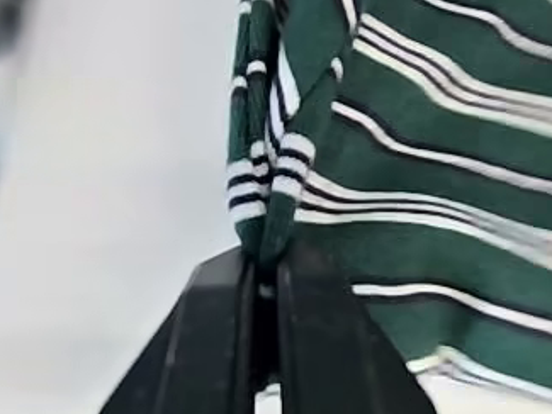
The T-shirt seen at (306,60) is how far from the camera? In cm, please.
8.8
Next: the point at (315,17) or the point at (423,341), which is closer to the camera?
point at (315,17)
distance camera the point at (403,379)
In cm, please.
6.2
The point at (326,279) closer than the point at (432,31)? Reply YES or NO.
YES
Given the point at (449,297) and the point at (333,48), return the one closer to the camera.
point at (333,48)
